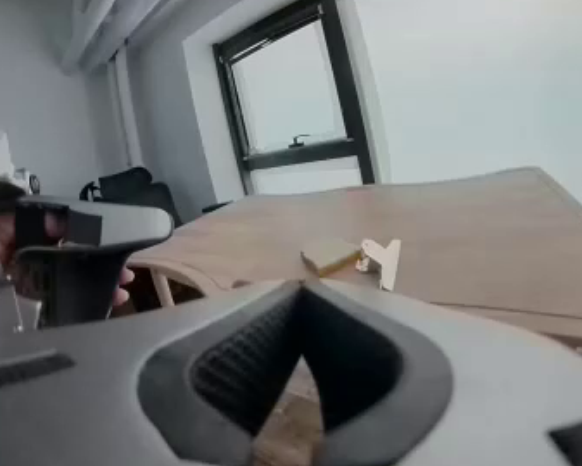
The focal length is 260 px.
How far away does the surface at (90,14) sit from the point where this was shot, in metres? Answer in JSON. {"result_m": 0.961}
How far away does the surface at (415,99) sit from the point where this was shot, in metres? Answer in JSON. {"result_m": 1.106}
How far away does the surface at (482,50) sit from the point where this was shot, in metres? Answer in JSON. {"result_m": 0.827}
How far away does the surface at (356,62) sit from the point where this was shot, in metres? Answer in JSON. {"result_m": 1.126}
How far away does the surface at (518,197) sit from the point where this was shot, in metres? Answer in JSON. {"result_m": 0.574}
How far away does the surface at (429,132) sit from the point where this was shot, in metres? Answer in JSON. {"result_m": 1.148}
